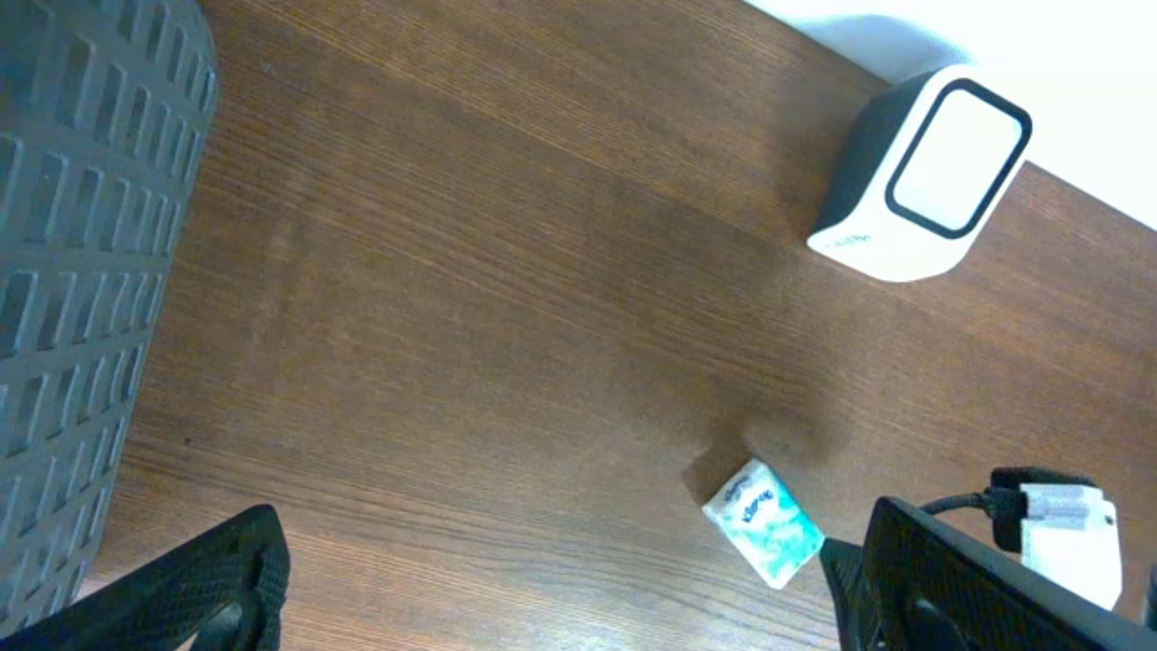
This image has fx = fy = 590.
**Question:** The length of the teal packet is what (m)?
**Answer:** Based on the photo, the length of the teal packet is estimated at 0.075 m.

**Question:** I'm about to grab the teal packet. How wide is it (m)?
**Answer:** Side to side, the width of the teal packet is about 0.050 m.

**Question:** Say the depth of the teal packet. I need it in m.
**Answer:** The camera is separated from the teal packet by 0.398 m.

